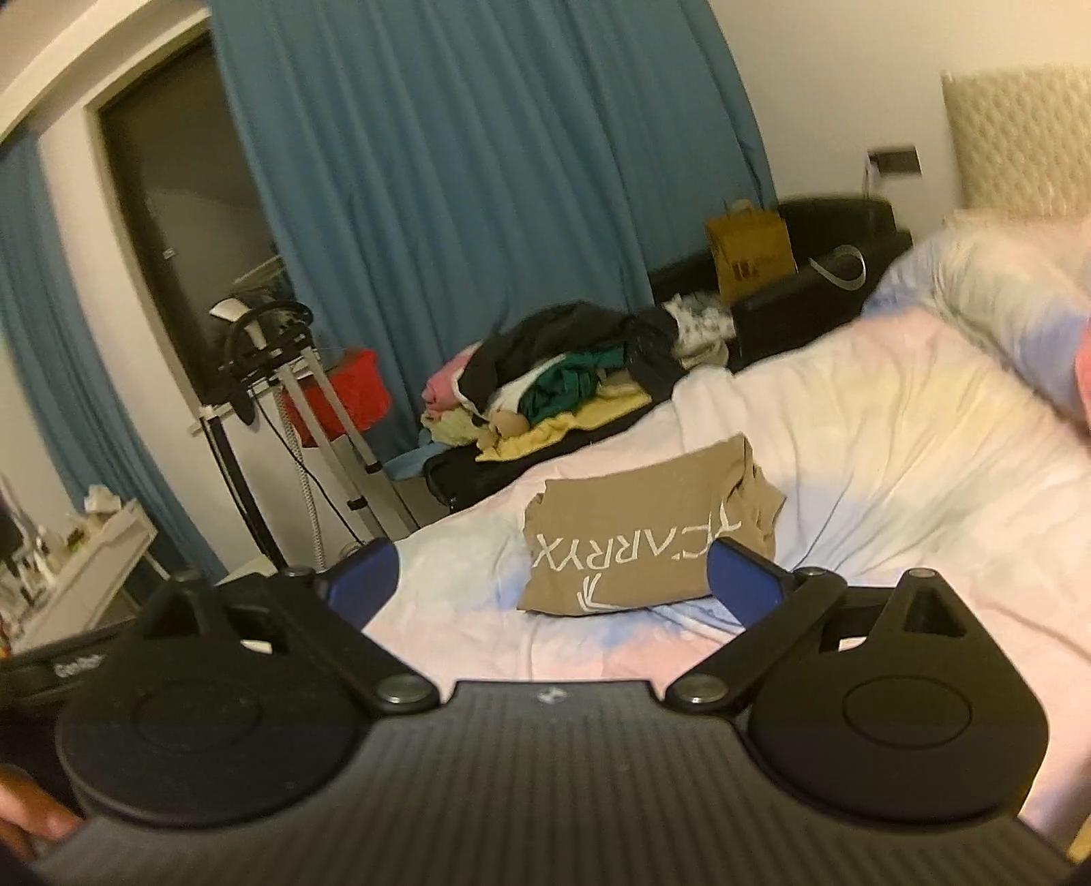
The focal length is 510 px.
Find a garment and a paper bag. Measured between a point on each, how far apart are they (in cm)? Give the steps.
Garment: pixel (626, 540), depth ~ 50.7 cm
Paper bag: pixel (751, 247), depth ~ 137.8 cm
Difference across the image ~ 83.3 cm
Depth difference = 137.8 - 50.7 = 87.1 cm
Straight-line distance = sqrt(difference across the image**2 + depth difference**2) = sqrt(83.3**2 + 87.1**2) = 120.5 cm
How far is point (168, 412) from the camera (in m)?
1.579
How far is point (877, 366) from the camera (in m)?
0.616
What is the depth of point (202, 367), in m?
1.657
